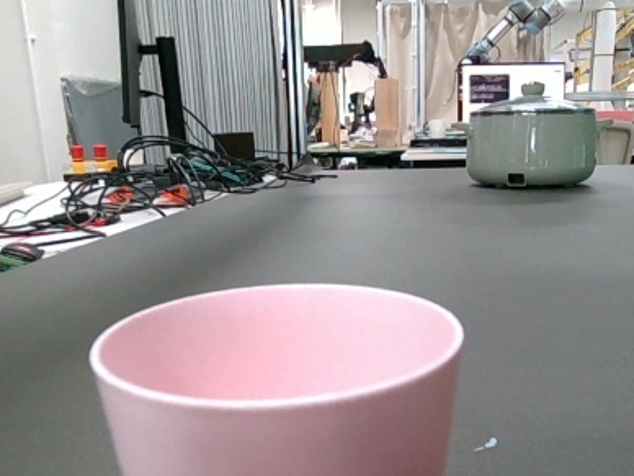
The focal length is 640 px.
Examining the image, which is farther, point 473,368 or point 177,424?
point 473,368

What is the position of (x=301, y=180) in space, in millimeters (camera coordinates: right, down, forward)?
(-34, -131, 1512)

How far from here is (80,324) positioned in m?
0.429

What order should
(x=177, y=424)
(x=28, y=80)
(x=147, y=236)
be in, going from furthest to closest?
(x=28, y=80) → (x=147, y=236) → (x=177, y=424)

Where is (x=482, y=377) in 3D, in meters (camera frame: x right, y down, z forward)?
(0.082, 0.069, 0.304)

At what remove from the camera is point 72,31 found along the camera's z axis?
8.939ft

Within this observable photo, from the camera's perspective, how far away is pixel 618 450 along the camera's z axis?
0.227 metres

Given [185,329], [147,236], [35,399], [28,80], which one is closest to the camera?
[185,329]

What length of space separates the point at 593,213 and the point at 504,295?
18.30 inches

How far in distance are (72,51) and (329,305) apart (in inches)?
112.15

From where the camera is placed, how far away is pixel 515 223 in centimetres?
77.4

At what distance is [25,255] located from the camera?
2.164 ft

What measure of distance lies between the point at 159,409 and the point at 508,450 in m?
0.176

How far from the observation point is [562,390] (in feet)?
0.930

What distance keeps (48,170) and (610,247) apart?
251.3cm

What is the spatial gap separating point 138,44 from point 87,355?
109.8cm

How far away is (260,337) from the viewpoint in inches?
6.30

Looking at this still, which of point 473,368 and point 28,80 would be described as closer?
point 473,368

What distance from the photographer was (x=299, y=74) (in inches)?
73.22

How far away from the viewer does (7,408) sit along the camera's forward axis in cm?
29.8

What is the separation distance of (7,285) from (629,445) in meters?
0.510

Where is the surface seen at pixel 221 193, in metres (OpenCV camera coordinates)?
(-0.193, -0.087, 1.318)

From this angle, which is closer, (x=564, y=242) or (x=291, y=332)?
(x=291, y=332)
